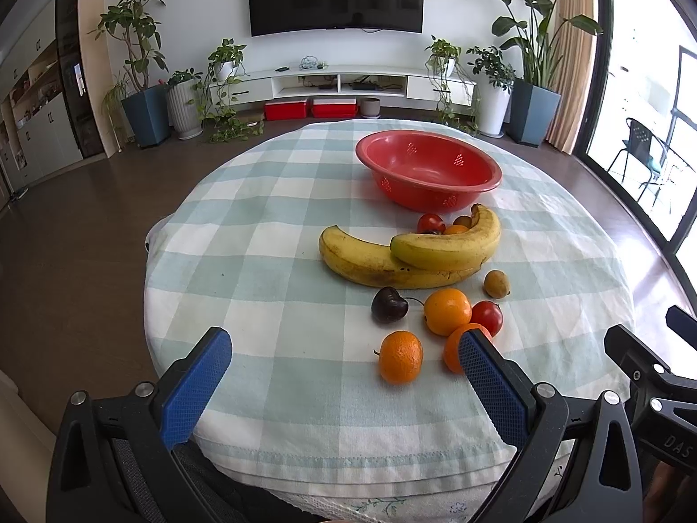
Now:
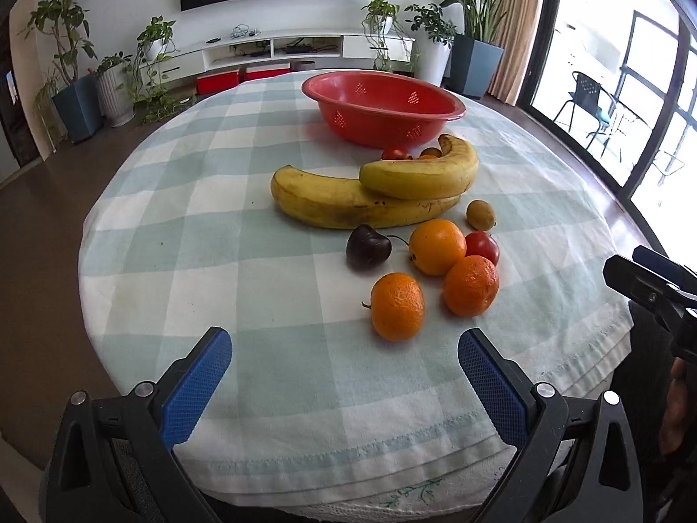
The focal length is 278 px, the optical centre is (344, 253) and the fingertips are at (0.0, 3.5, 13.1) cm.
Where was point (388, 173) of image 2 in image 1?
[412, 248]
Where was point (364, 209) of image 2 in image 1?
[391, 273]
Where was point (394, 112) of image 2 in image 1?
[432, 184]
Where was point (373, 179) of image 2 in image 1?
[400, 251]
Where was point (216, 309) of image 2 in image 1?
[261, 337]
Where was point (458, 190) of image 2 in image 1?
[474, 264]
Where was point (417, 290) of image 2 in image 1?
[416, 347]
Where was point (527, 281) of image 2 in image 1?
[528, 348]
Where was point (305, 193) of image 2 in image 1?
[345, 254]
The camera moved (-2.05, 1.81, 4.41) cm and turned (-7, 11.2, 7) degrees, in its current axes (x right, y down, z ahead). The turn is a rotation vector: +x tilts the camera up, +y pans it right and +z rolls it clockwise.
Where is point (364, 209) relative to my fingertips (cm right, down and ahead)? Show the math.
Same point in image 1: (391, 273)
Lens distortion: small
Without the rotation = (391, 273) rotated by (7, -11.2, -7) degrees = (336, 236)
Parallax in x = 336 - 364 = -28 px
Pixels from centre = 336 - 344 = -8 px
Depth = (focal length * move right - pixels from centre * move ahead) / parallax = (278 * (-2.05) - (-8) * 4.41) / (-28) = (-569.9 - (-35.28)) / (-28) = -534.62 / (-28) = 19.1 cm
Right of the camera = (x - centre x) * depth / focal length = (364 - 344) * 19.1 / 278 = 1.4 cm
Down from the camera = (y - centre y) * depth / focal length = (209 - 253) * 19.1 / 278 = -3.0 cm
From the fingertips = (right, down, depth) - fingertips = (1.4, -3.0, 19.1) - (0.0, 3.5, 13.1) = (1.4, -6.5, 6.0) cm
Between the fingers? no
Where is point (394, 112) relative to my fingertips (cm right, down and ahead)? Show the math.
Same point in image 1: (432, 184)
Lens distortion: too large to triangulate
Estimated depth: about 23.0 cm
Right of the camera: about 4.6 cm
Down from the camera: about -13.0 cm
From the fingertips = (right, down, depth) - fingertips = (4.6, -13.0, 23.0) - (0.0, 3.5, 13.1) = (4.6, -16.5, 9.9) cm
Between the fingers? no
